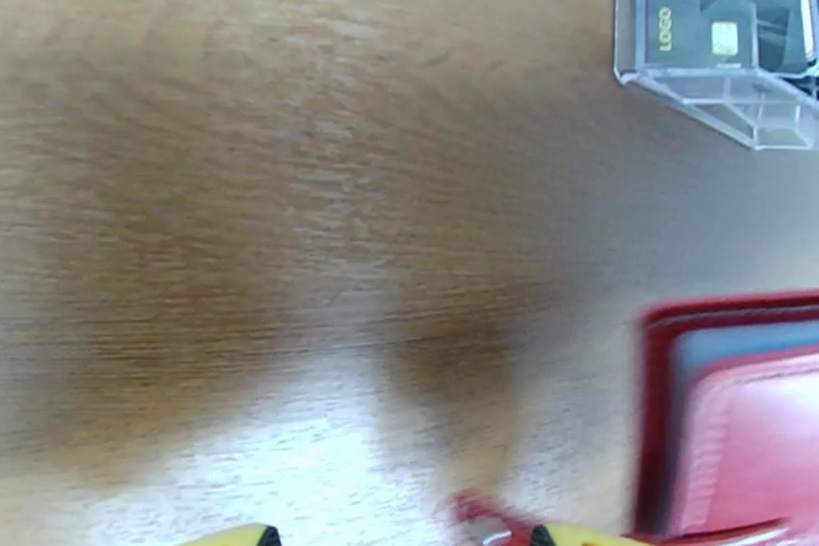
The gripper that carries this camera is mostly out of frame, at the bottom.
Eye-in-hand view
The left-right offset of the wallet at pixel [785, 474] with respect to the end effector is 3 inches to the right.
